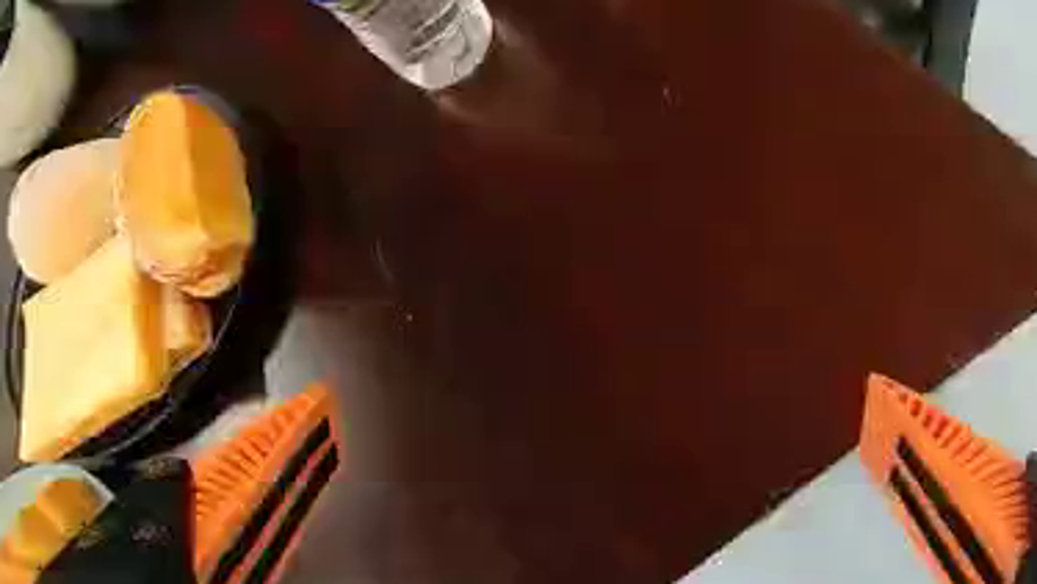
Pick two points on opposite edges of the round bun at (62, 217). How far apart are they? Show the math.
True size ≈ 8.6 cm
Opposite edges: (62, 150), (62, 278)
Size in the image = 278 - 150 = 128 px
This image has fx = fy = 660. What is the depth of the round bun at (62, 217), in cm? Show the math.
Depth = focal length · true size / size in the image = 660 · 8.6 / 128 = 44.3 cm
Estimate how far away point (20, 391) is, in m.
0.458
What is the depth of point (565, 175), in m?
0.341
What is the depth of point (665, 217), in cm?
31.1
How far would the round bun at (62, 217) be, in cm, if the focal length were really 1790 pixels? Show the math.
Depth = focal length · true size / size in the image = 1790 · 8.6 / 128 = 120.3 cm
